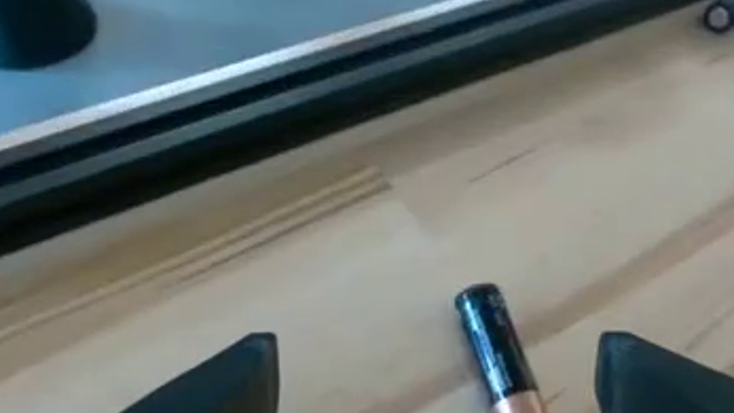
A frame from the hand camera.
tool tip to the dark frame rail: 14.3 centimetres.
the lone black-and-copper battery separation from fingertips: 7.7 centimetres.
